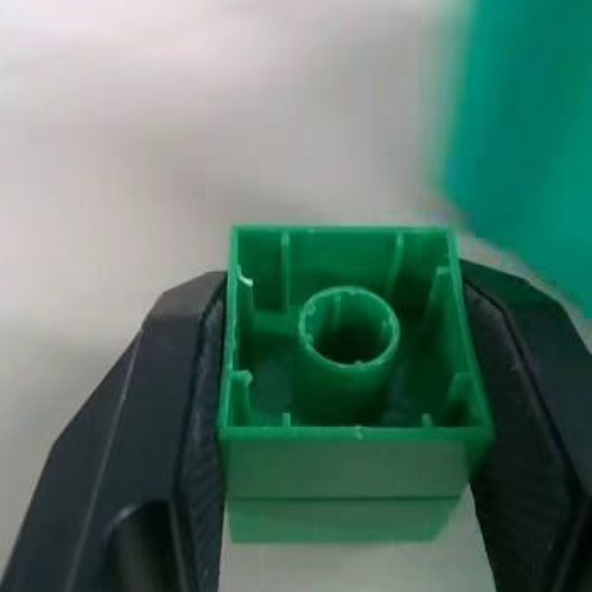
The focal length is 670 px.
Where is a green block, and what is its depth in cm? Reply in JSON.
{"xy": [375, 432], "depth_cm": 7.0}
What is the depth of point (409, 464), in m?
0.073
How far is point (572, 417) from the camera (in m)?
0.060
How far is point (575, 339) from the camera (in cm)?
6.9
